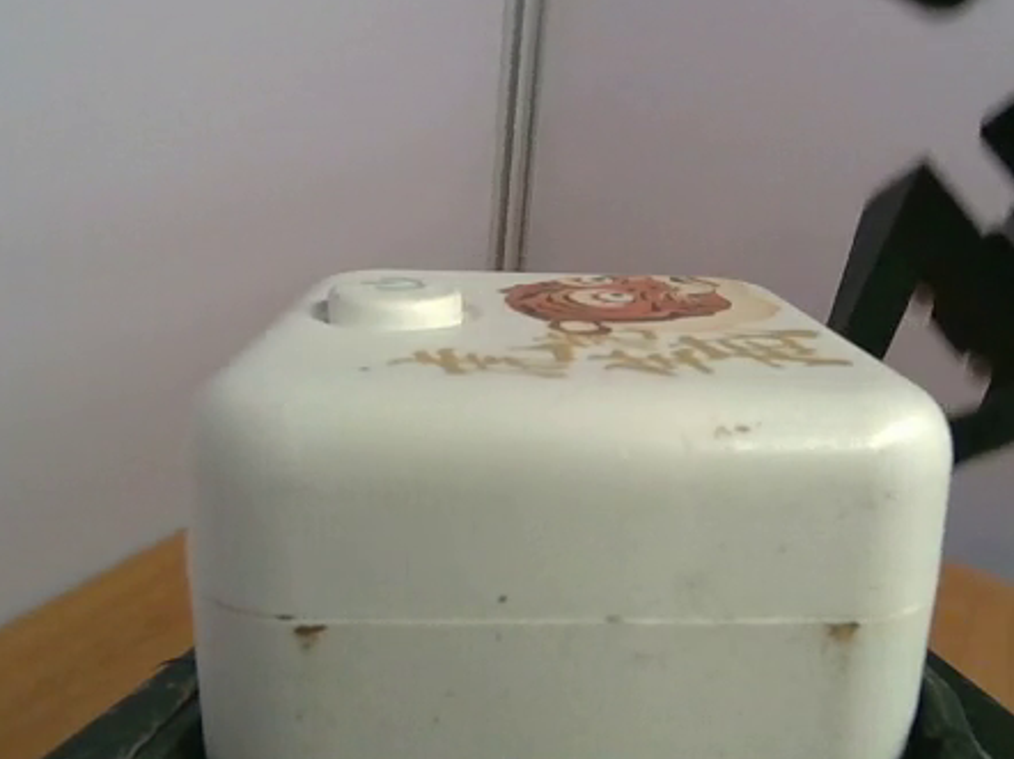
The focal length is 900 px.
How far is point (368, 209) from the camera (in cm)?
74.7
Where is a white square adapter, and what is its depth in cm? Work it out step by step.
Location: (567, 556)
Opposite edges: (196, 593), (932, 593)
Span in the image = 932 - 196 = 736 px
Real span: about 5.5 cm
Distance = focal length * real span / span in the image = 900 * 5.5 / 736 = 6.7 cm
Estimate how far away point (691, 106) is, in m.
0.78
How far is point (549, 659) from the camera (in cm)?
6.6
